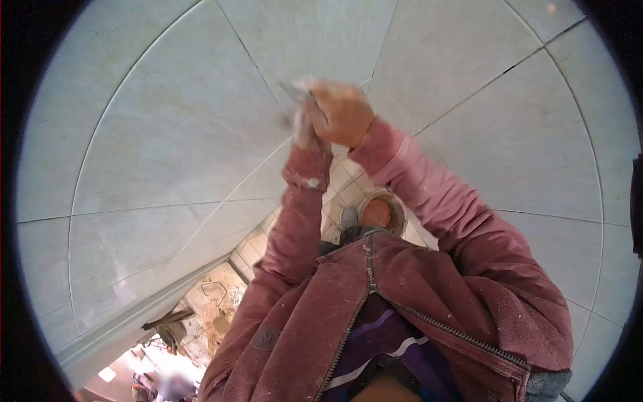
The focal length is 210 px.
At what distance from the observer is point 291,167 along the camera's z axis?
333mm

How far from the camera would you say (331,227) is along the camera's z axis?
47.33 inches

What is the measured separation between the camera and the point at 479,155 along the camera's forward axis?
32.2cm

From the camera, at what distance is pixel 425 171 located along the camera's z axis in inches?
9.35

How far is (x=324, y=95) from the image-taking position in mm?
196

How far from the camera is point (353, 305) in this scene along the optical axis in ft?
0.702

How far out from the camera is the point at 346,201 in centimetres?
121.1

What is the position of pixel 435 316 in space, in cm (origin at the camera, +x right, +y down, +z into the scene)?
(9.5, 10.2, 15.1)

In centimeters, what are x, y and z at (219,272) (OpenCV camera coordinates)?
(-74.2, 44.5, 116.7)

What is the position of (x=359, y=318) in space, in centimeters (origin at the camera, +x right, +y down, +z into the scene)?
(3.1, 12.4, 20.2)

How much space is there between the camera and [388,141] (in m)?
0.234

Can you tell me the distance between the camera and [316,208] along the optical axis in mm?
338

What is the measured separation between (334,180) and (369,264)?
3.103 ft
